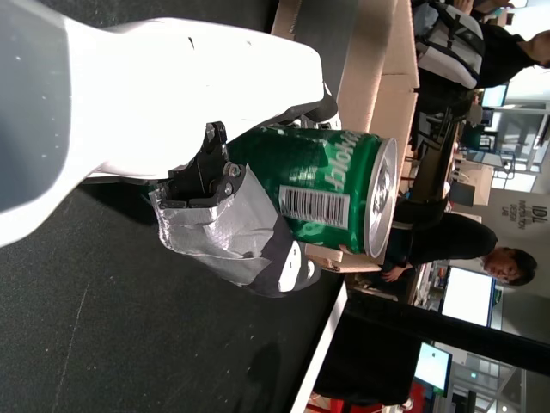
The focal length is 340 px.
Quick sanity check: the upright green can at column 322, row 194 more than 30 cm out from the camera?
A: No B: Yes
A: No
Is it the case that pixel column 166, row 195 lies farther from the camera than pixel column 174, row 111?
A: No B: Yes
B: Yes
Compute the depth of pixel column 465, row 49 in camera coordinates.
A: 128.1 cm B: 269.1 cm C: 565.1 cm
A: 128.1 cm
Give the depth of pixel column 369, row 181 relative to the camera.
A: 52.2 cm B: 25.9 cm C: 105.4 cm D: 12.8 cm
D: 12.8 cm
